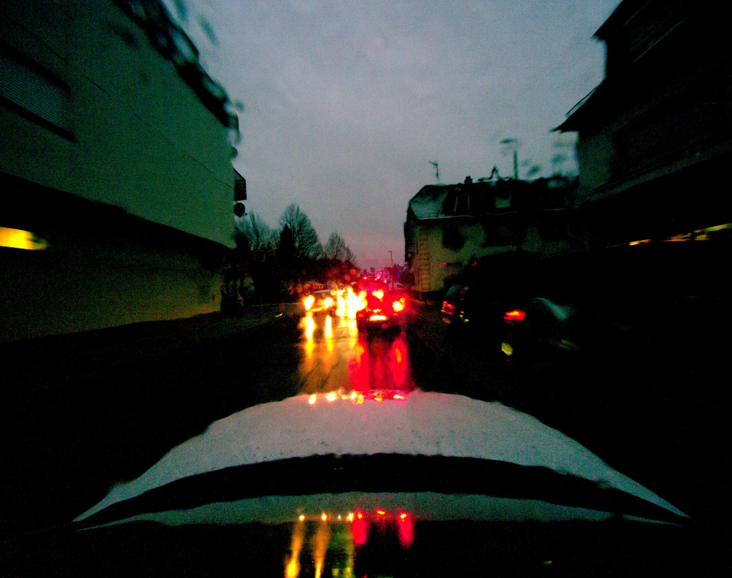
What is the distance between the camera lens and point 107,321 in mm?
7815

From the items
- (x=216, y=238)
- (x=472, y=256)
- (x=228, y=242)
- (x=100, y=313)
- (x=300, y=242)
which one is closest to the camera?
(x=100, y=313)

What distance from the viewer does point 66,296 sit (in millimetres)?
6791

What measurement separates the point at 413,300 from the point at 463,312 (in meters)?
16.9

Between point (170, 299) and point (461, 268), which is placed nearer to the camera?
point (170, 299)

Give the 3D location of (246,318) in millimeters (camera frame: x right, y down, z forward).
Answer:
(-6830, 1672, 15007)

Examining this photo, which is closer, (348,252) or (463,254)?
(463,254)

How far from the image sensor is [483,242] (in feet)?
69.6

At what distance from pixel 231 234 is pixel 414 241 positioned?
648 inches

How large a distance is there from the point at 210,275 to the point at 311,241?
68.5ft

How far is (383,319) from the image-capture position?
9.73 m

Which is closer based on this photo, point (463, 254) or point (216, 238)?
point (216, 238)

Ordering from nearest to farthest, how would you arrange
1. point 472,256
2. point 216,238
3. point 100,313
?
1. point 100,313
2. point 216,238
3. point 472,256

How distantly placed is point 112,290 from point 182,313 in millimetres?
3098

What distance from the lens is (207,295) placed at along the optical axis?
12736 millimetres

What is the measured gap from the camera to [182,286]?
36.3 feet

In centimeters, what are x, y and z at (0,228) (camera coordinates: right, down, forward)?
(-771, -122, 570)

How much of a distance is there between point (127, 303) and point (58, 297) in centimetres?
188

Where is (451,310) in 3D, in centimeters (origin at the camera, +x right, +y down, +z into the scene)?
(234, 65, 793)

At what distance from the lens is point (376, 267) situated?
68.1m

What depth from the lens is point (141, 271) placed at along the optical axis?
9062mm

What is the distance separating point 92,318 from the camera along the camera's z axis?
741cm

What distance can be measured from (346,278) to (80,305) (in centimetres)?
7037
